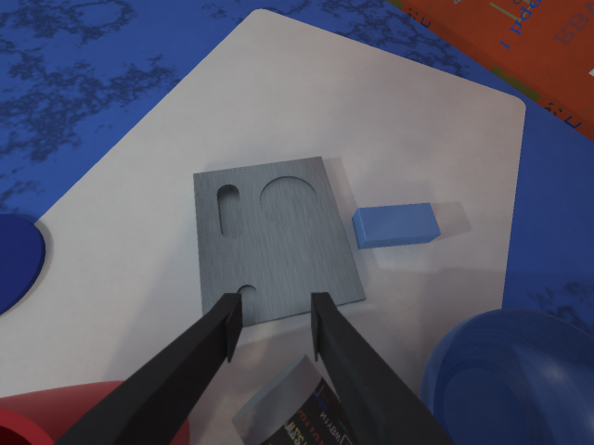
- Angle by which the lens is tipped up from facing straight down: 25 deg
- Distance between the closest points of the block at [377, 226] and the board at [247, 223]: 0.010 meters
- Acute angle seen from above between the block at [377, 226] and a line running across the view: 7 deg
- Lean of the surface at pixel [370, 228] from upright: 90 deg
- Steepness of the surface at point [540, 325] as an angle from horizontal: 75 deg
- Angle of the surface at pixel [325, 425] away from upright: 60 deg
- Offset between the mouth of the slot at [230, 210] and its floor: 0.010 meters
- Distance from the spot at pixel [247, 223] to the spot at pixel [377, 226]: 0.105 meters
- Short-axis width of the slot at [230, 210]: 0.019 meters
